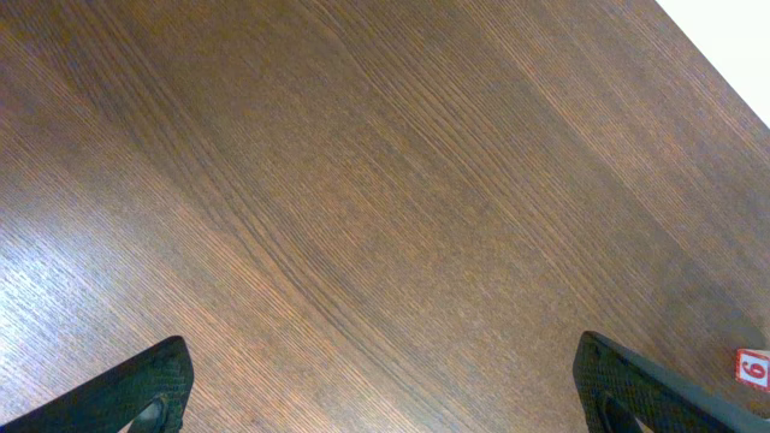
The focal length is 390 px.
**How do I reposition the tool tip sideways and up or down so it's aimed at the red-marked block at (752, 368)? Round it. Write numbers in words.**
right thirty-three centimetres / down twenty centimetres

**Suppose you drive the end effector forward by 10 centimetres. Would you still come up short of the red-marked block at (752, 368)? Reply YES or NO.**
YES

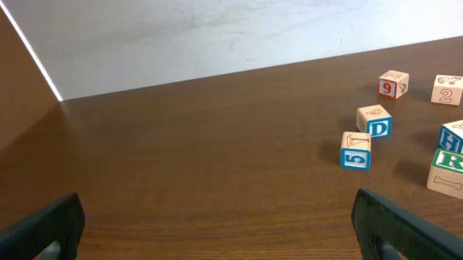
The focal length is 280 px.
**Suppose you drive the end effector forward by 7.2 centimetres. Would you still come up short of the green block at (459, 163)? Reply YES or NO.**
YES

